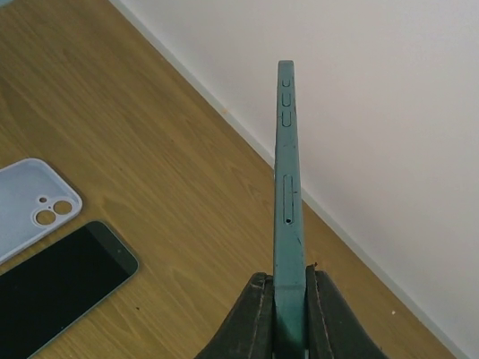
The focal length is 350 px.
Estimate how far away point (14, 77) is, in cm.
39.5
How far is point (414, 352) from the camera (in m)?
0.514
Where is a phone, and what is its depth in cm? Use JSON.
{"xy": [63, 281], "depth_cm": 31.3}
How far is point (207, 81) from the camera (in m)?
0.564
